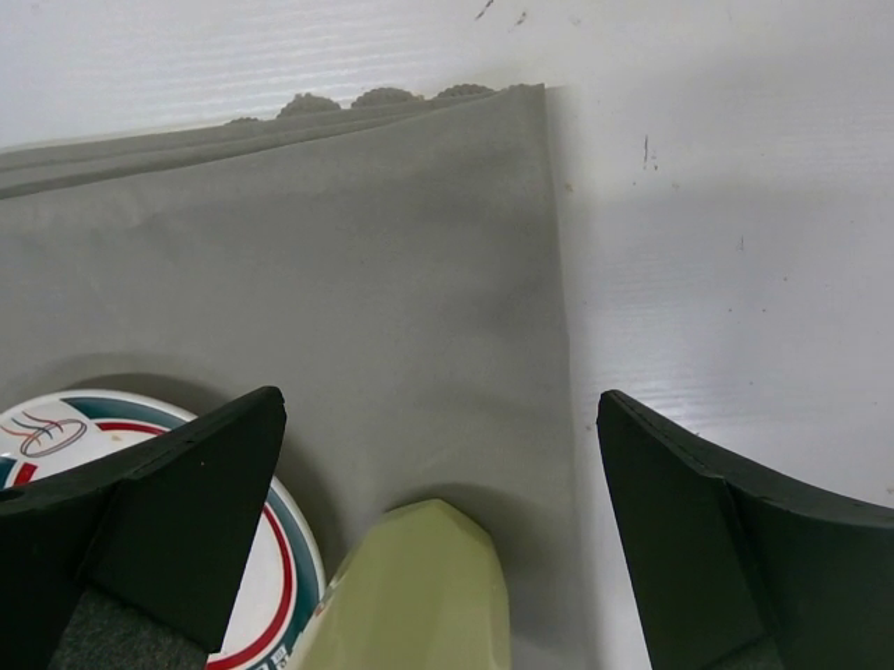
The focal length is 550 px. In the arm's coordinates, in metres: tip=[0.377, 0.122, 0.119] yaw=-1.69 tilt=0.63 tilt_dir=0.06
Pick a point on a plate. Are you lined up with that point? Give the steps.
Plate: at (53, 433)
Where the gripper would land if it went straight down: (475, 321)
Offset right in the image ≈ -0.207 m
Offset up in the image ≈ -0.060 m
Image right, in the arm's axes = (cos(yaw), sin(yaw)) = (cos(-1.69), sin(-1.69)) = (-0.119, -0.993)
Image up, in the arm's axes = (-sin(yaw), cos(yaw)) = (0.993, -0.119)
Move = offset right × image right + offset up × image up = -0.207 × (-0.119, -0.993) + (-0.060) × (0.993, -0.119) = (-0.035, 0.213) m
New position = tip + move = (0.377, 0.122) + (-0.035, 0.213) = (0.342, 0.335) m
Length of the move = √((-0.035)² + 0.213²) = 0.216 m
Lined up (within 0.02 m)? 0.216 ≥ 0.02, so no
